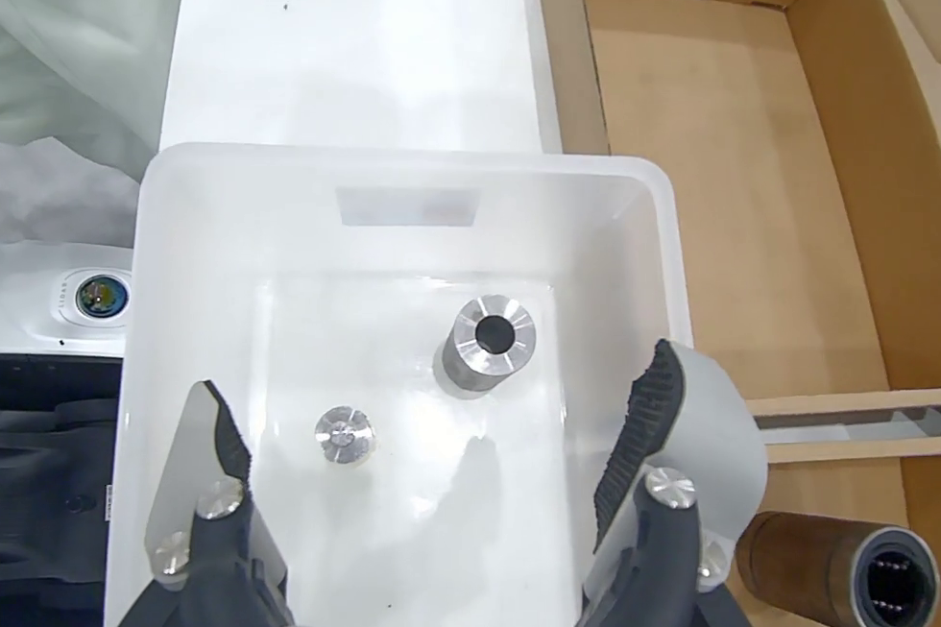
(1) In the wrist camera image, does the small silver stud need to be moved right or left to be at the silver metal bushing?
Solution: right
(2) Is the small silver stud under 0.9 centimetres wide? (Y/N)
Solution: N
